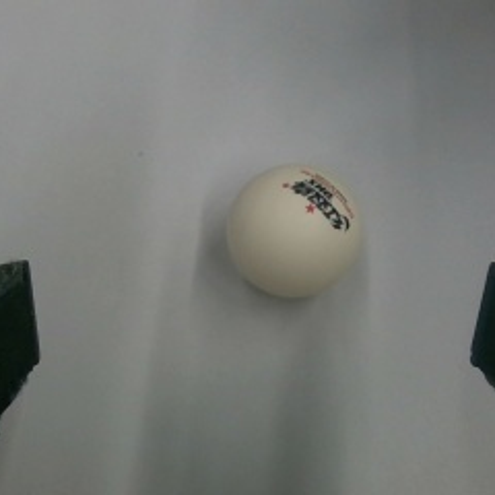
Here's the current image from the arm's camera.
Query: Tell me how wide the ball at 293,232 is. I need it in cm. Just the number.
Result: 3.7
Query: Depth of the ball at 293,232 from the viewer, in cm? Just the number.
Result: 12.0
